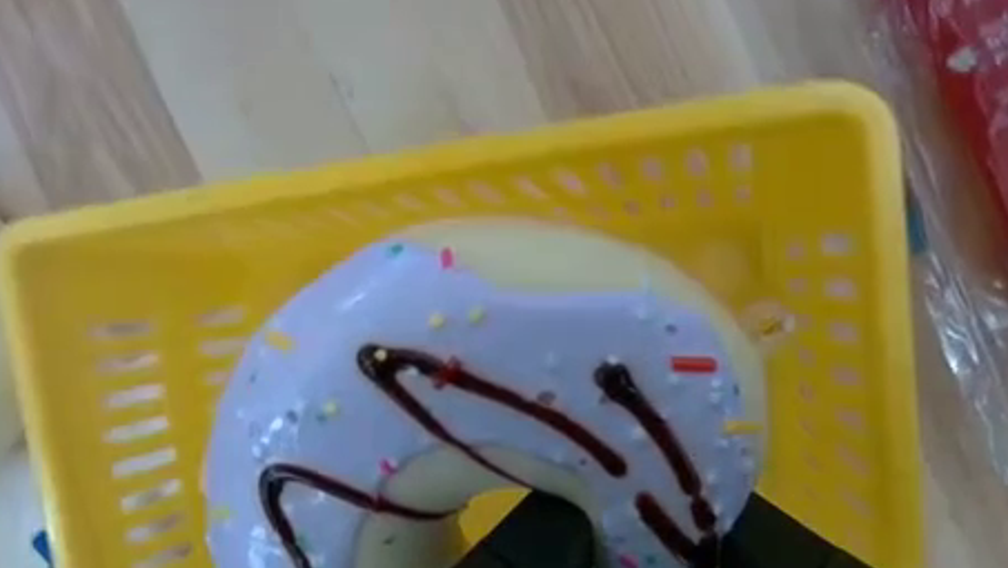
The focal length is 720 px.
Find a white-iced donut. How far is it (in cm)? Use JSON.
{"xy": [506, 350], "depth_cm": 7.5}
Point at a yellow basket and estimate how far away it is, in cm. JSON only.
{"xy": [748, 181], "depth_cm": 11.9}
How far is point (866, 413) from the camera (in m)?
0.107
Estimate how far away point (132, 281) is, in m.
0.127
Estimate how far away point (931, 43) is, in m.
0.129
